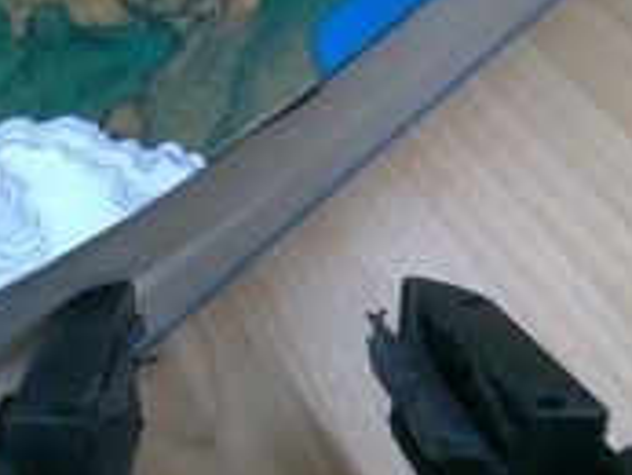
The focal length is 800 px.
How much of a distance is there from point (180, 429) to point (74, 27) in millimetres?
58

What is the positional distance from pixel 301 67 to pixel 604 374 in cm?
7.2

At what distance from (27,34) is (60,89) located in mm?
11

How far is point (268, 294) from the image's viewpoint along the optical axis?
0.128 m

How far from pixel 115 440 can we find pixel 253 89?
4.8cm

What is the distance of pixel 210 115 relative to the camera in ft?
0.314

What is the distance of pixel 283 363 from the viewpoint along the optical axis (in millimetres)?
123

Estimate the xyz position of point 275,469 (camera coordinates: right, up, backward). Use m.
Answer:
(-0.006, -0.034, -0.115)

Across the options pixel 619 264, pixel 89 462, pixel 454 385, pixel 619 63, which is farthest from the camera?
pixel 619 63

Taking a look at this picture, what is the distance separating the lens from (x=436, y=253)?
0.138 m

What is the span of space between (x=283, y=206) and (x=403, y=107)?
1.19 inches

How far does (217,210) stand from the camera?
0.345 feet

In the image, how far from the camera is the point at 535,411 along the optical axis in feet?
0.229

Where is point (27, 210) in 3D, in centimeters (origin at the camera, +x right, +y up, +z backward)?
(-3.2, 0.3, -8.4)

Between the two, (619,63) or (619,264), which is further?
(619,63)

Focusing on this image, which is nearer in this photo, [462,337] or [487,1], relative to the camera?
[462,337]

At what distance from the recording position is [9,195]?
8.5 cm

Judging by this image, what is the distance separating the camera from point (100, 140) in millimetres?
91

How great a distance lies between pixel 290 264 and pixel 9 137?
5.5cm

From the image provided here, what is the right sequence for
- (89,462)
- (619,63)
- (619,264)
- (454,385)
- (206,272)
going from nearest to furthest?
(89,462), (454,385), (206,272), (619,264), (619,63)

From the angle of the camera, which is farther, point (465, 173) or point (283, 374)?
point (465, 173)

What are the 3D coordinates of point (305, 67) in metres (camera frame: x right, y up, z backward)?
(-0.002, 0.021, -0.101)

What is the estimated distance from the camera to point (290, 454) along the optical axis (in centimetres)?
11.6
